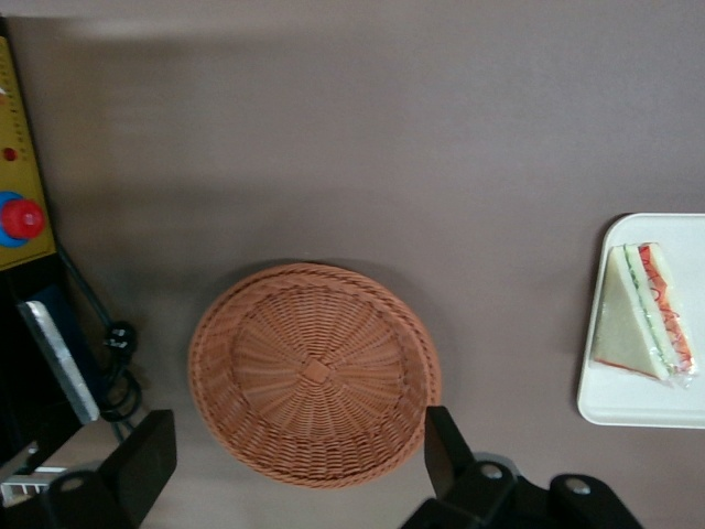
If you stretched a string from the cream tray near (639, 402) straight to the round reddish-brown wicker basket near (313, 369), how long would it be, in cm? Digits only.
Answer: 40.5
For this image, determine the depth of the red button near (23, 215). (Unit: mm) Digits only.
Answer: 437
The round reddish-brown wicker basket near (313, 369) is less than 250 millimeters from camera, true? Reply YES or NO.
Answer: NO
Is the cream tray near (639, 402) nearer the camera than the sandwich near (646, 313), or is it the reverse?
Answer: sandwich
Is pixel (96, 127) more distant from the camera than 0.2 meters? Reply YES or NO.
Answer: YES
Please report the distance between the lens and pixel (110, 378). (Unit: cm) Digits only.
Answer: 55.1
